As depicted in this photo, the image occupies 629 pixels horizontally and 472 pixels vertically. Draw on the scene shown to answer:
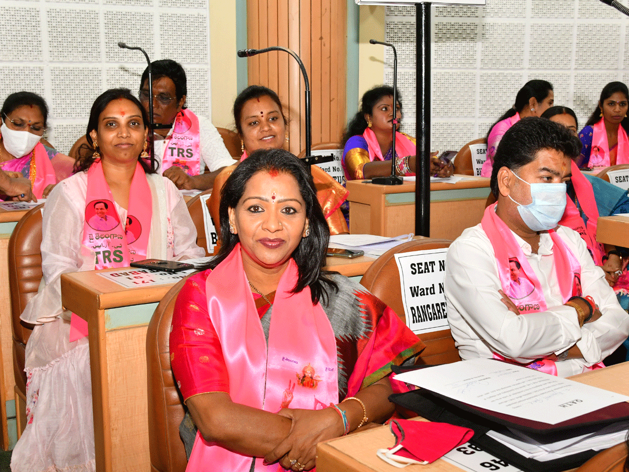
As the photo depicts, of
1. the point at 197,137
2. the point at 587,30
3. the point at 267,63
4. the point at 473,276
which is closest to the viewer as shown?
the point at 473,276

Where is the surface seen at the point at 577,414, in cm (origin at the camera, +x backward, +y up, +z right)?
(-98, -27, 40)

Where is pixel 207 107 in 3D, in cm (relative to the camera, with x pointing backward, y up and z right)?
(-549, 110, -91)

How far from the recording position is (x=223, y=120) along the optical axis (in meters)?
5.55

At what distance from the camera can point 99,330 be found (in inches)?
66.9

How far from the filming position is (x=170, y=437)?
4.91 ft

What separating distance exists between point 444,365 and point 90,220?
172 centimetres

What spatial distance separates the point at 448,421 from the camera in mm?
1060

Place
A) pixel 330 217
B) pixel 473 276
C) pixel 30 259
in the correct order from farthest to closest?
1. pixel 330 217
2. pixel 30 259
3. pixel 473 276

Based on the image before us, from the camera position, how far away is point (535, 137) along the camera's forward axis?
74.4 inches

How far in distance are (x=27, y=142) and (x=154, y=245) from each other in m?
1.68

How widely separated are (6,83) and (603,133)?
4970 mm

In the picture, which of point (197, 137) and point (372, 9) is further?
point (372, 9)

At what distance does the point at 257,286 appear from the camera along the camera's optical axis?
5.19ft

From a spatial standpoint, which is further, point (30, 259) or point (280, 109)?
point (280, 109)

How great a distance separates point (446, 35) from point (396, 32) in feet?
2.07

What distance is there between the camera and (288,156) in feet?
5.22

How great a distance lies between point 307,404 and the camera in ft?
4.74

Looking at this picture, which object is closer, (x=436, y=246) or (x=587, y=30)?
(x=436, y=246)

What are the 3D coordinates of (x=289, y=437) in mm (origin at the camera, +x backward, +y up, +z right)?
(-1335, -419, -53)

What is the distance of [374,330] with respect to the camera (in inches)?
60.9

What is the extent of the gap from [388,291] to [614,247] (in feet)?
5.17

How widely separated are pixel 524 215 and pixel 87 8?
4270 millimetres
